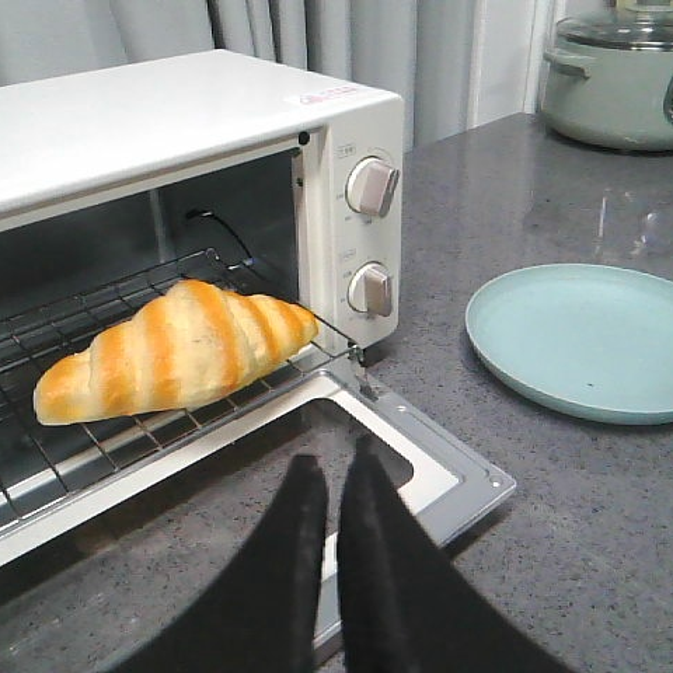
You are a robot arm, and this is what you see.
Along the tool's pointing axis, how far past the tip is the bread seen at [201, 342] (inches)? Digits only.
9.0
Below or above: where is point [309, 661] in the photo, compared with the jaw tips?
below
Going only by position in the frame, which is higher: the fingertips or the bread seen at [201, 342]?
the bread seen at [201, 342]
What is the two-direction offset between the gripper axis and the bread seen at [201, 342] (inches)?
left by 2.6 and down by 2.7
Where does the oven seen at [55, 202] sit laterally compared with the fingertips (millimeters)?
left by 121
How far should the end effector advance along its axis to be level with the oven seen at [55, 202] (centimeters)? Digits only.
21.0
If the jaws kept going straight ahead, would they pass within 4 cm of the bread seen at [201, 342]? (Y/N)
N
